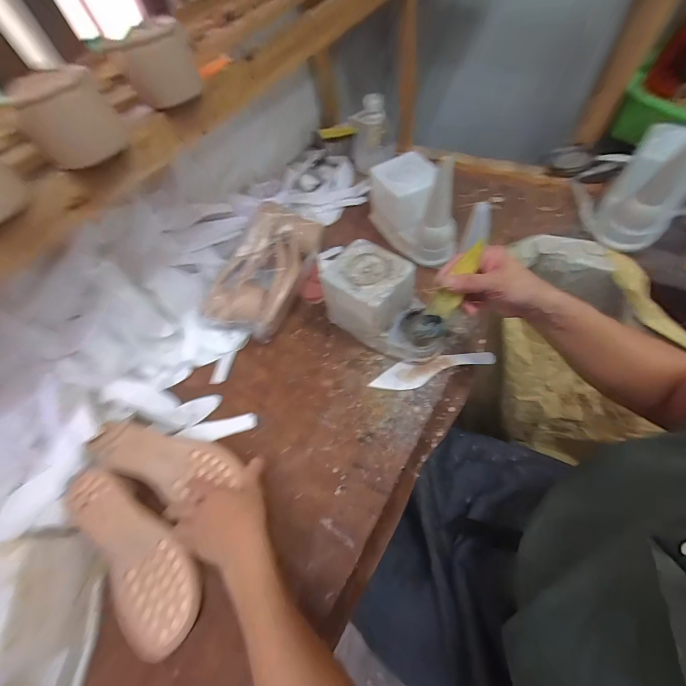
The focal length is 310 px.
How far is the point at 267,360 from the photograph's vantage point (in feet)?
1.757

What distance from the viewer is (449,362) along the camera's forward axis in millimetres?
490

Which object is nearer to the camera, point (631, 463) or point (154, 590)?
point (631, 463)

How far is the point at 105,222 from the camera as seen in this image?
530 millimetres

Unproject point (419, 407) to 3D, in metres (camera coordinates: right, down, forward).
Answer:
(0.115, 0.098, 0.462)

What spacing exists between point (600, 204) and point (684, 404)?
40.1 centimetres

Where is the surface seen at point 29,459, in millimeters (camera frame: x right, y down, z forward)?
(-460, 170, 450)

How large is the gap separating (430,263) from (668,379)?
36.2 centimetres

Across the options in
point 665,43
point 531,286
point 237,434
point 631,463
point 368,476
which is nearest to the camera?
point 631,463

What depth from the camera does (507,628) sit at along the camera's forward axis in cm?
28.9

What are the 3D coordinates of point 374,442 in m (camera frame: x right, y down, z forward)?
(0.046, 0.144, 0.446)

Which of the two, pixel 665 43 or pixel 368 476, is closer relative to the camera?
pixel 368 476

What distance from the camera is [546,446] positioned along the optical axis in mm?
660

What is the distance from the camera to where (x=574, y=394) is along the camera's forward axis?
570 millimetres

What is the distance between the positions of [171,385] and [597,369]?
2.059 feet

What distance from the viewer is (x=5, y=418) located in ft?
1.516

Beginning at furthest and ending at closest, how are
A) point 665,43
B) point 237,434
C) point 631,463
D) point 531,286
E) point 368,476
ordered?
1. point 665,43
2. point 237,434
3. point 368,476
4. point 531,286
5. point 631,463

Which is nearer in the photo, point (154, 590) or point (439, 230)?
point (154, 590)

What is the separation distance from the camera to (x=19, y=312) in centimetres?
48.1

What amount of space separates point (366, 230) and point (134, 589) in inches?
26.83

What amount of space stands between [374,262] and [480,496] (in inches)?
16.08

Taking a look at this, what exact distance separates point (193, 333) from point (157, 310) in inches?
3.17

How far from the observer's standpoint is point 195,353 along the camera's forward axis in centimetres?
54.2
